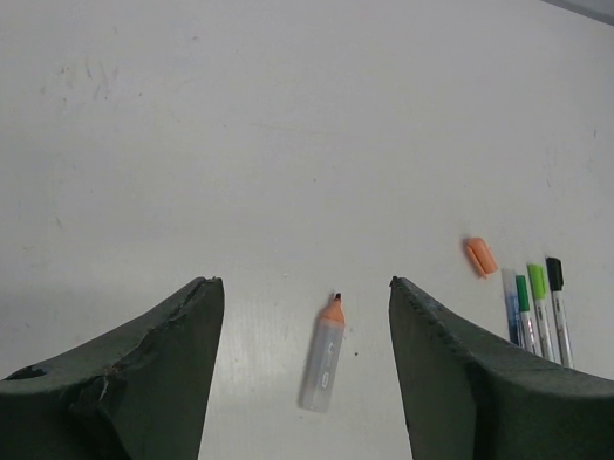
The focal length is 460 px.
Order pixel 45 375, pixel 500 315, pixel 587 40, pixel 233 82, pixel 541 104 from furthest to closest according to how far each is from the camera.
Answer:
1. pixel 587 40
2. pixel 541 104
3. pixel 500 315
4. pixel 233 82
5. pixel 45 375

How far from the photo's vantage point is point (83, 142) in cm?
35.3

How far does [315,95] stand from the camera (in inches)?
18.11

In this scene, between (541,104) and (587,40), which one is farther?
(587,40)

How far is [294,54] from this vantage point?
18.09 inches

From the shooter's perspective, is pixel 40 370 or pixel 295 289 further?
pixel 295 289

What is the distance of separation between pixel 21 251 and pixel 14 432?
319 mm

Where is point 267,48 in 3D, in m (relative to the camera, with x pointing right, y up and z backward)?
(-0.038, 0.177, -0.447)

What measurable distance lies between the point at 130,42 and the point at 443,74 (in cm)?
35.5

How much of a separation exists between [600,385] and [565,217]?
0.610 meters

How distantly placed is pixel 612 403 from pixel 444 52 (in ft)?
1.919

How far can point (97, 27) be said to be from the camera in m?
0.377

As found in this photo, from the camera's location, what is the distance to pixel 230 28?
432 millimetres

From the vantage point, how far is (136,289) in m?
0.349

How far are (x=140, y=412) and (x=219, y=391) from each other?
30.1cm

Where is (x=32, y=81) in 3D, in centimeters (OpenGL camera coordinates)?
(-21.0, 11.4, -34.6)

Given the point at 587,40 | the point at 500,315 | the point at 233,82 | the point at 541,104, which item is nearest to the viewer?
the point at 233,82

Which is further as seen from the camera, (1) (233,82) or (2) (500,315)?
(2) (500,315)

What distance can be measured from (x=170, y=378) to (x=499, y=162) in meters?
0.549

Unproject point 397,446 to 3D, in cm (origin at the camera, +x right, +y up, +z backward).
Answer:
(8.4, -20.0, -42.2)

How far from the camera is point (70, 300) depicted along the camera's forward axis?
0.328 metres

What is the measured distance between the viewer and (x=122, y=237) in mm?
352

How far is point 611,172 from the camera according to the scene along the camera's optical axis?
2.190 ft
